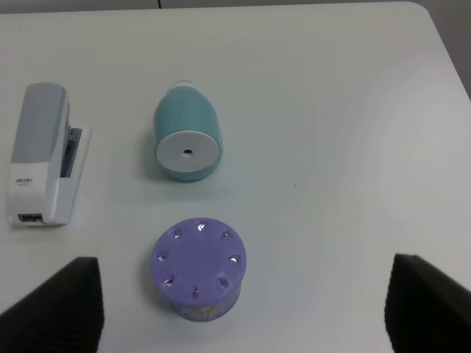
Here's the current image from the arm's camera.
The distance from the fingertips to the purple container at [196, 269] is 0.23 meters.
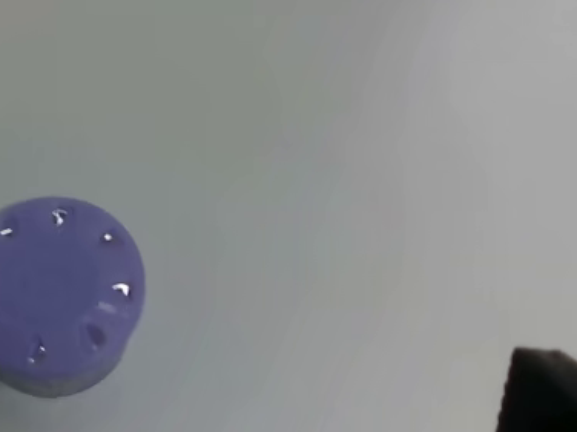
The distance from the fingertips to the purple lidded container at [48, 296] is 0.24 meters.
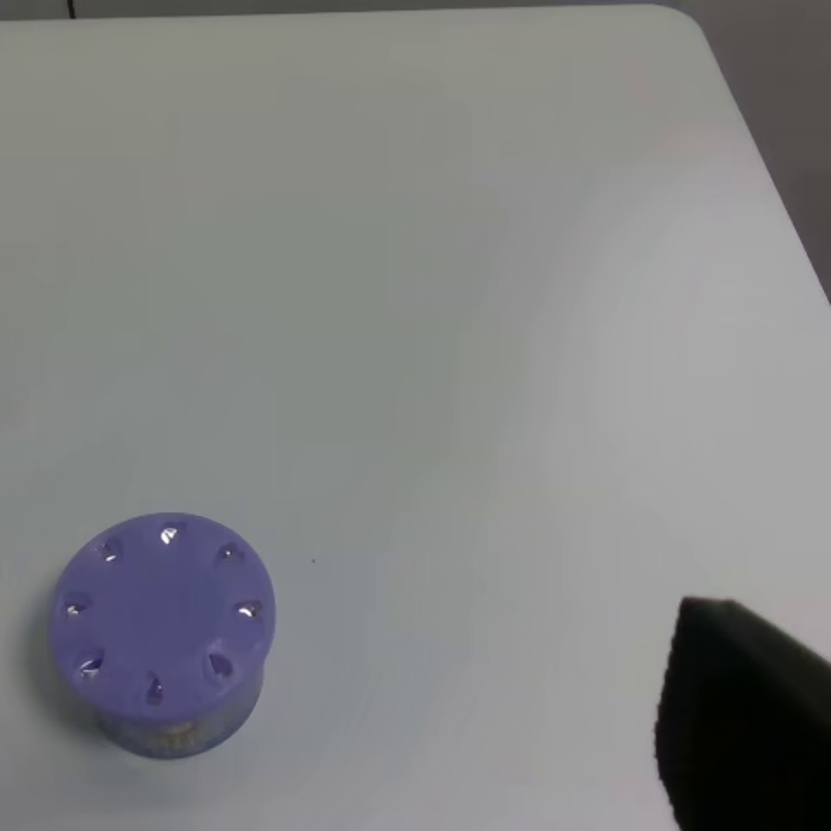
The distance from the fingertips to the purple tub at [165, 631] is 0.23 meters.
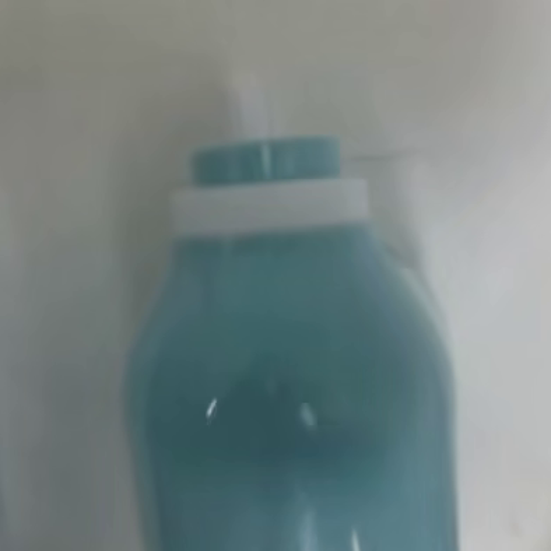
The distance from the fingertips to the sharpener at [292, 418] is 0.09 meters.
